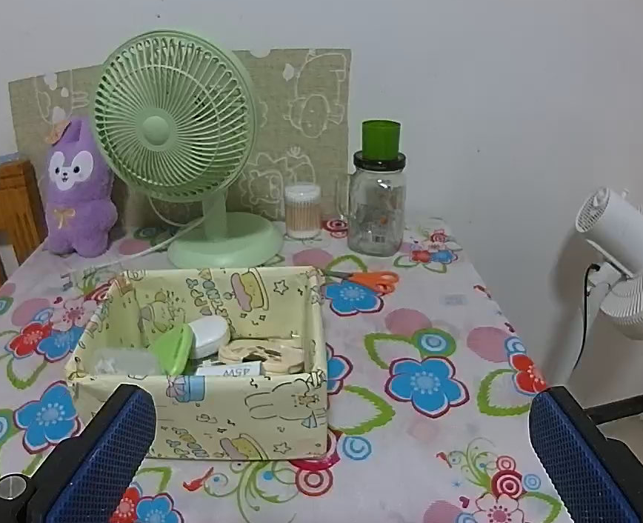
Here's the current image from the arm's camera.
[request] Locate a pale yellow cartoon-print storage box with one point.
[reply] column 234, row 420
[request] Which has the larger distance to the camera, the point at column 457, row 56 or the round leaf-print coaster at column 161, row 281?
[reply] No round leaf-print coaster in view
